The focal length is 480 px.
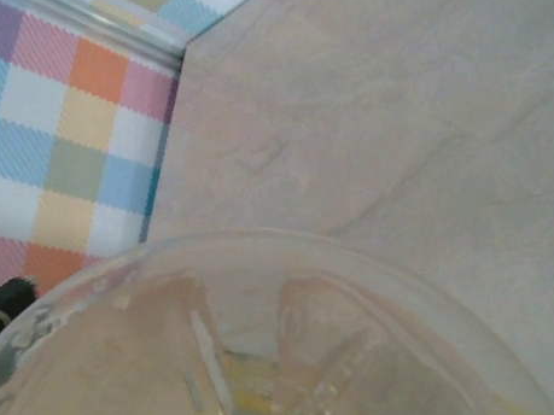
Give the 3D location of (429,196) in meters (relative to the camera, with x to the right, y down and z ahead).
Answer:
(0.112, -0.008, 0.363)

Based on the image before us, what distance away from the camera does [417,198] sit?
14.57 inches

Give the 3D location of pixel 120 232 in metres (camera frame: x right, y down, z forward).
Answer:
(-0.268, 0.042, 0.789)

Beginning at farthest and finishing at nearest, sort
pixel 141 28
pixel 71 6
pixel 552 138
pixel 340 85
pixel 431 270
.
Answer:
pixel 141 28 > pixel 71 6 > pixel 340 85 > pixel 431 270 > pixel 552 138

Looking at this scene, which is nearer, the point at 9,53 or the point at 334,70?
the point at 334,70

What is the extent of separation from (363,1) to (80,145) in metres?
0.500

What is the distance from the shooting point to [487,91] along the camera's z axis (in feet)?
1.146

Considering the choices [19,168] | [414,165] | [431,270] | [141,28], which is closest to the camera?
[431,270]

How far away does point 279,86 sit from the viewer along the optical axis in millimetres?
558

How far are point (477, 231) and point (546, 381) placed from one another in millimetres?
100

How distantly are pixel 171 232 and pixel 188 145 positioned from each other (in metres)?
0.134

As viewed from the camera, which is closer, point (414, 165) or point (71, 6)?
point (414, 165)

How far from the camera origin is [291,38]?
0.566 meters

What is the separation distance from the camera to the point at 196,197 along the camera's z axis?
65.1 centimetres

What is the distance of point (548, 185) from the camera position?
0.300 meters

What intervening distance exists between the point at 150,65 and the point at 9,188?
329mm

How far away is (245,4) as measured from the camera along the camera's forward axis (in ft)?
2.229

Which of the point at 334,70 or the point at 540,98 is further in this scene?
the point at 334,70

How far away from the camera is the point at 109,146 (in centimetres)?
78.7

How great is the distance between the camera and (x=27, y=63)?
71.1cm

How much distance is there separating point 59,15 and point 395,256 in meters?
0.666

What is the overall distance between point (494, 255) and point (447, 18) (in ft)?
0.649

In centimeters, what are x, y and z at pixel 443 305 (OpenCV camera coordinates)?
(10.9, 6.5, 31.7)
